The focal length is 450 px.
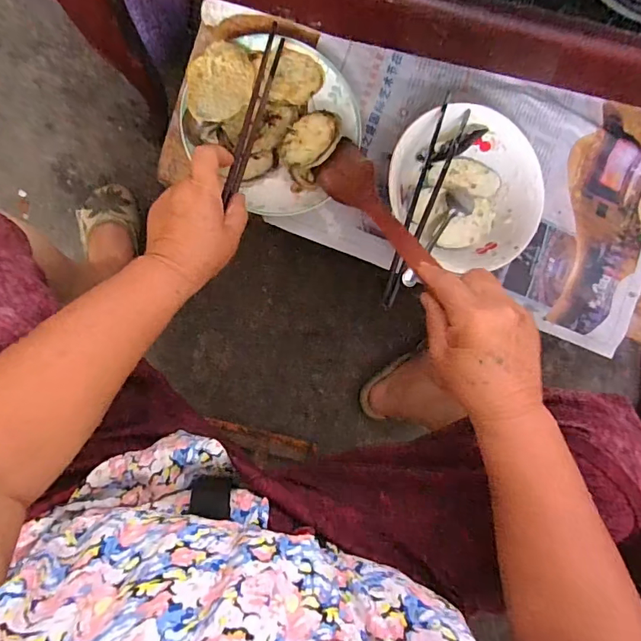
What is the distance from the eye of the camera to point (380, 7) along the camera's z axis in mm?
393

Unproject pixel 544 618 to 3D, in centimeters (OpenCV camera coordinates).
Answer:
(15.7, 21.0, 31.8)

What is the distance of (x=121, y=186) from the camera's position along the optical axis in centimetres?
72.7

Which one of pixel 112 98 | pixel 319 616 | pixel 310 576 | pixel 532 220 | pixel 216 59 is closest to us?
pixel 319 616

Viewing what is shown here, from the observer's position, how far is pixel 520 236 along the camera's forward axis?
54.4 cm

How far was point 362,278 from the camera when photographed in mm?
807

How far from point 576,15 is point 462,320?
0.262m

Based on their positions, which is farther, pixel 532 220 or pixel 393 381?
pixel 393 381

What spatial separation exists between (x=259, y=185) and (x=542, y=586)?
462 mm

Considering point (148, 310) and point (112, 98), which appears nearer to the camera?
point (148, 310)

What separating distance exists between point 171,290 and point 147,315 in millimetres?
30

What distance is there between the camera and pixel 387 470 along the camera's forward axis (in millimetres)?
457

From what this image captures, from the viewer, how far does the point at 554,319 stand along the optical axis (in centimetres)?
62.5

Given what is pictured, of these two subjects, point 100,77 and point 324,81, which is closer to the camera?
point 324,81

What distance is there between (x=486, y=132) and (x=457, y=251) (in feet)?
0.475

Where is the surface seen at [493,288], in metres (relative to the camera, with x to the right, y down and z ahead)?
(0.139, -0.025, 0.363)

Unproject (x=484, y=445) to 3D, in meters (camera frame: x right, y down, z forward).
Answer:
(0.128, 0.097, 0.351)

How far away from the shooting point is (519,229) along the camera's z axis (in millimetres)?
547

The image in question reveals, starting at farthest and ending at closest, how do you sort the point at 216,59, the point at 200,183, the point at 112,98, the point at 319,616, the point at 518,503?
1. the point at 112,98
2. the point at 216,59
3. the point at 200,183
4. the point at 518,503
5. the point at 319,616

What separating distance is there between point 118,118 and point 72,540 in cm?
71.0

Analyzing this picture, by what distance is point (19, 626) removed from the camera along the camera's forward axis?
0.189 metres

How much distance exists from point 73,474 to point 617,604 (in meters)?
0.421

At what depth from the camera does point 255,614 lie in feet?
0.693
